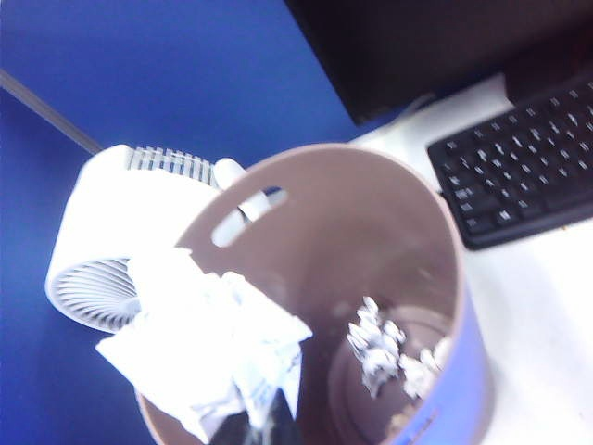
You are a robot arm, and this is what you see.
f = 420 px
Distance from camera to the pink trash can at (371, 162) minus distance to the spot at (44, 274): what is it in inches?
-8.4 inches
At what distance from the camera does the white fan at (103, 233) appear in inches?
15.3 inches
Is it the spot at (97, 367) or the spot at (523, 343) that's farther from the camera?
The spot at (97, 367)
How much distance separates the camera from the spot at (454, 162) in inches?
19.7 inches
